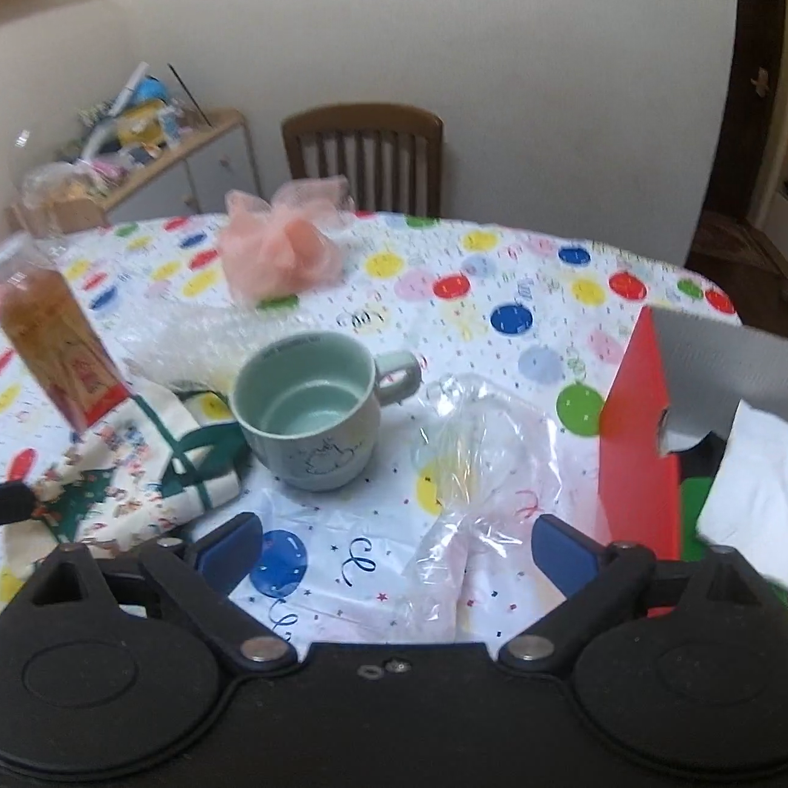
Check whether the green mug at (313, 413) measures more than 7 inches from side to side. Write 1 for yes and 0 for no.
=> 0
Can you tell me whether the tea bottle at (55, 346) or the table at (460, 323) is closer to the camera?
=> tea bottle
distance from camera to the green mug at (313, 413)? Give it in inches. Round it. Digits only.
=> 12
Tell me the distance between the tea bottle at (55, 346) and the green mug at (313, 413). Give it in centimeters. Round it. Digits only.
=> 20
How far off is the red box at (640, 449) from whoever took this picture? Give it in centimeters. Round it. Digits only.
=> 21
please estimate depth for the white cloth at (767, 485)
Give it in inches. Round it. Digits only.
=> 8
